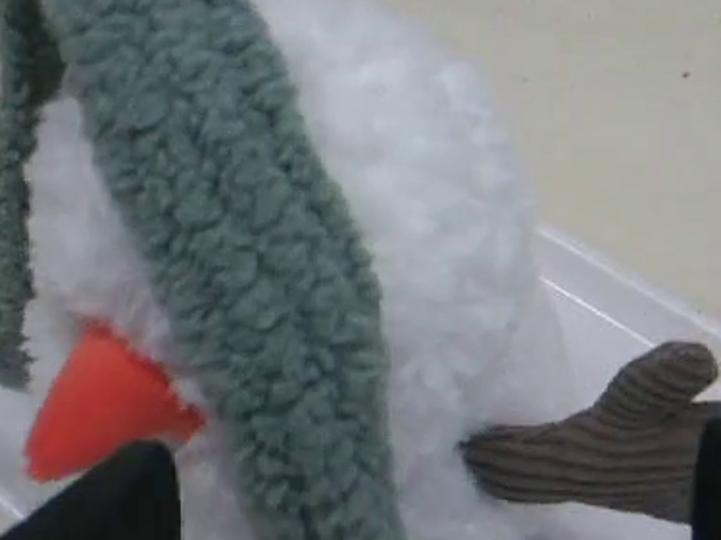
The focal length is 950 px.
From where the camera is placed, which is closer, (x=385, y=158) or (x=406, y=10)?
(x=385, y=158)

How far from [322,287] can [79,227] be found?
50mm

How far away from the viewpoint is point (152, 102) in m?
0.135

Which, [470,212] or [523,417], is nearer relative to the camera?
[470,212]

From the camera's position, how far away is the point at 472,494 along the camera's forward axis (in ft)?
0.733

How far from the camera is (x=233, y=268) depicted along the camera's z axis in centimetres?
13.7

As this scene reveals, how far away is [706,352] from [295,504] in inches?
3.49

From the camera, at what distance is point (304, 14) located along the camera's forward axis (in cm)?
16.9

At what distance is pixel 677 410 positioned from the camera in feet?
0.633

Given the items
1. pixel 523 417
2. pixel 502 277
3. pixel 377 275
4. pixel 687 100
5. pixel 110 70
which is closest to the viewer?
pixel 110 70

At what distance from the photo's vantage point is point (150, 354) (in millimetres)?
161

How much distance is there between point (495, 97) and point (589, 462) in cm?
23.4

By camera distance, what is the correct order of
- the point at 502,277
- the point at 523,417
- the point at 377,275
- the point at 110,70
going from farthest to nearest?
1. the point at 523,417
2. the point at 502,277
3. the point at 377,275
4. the point at 110,70

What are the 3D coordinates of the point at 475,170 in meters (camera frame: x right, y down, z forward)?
(0.022, -0.019, 0.176)

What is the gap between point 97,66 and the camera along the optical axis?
13.6 cm

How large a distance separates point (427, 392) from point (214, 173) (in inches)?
2.46

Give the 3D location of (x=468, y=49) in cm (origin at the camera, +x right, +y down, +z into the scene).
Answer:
(4.8, -9.8, 42.1)

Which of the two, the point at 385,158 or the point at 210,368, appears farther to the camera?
the point at 385,158

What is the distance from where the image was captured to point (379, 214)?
16.0cm

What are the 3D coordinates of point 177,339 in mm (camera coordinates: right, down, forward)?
(-27, 10, 139)

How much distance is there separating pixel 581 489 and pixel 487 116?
0.086 metres

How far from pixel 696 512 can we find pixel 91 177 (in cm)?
11.2

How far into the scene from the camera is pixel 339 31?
0.561 feet
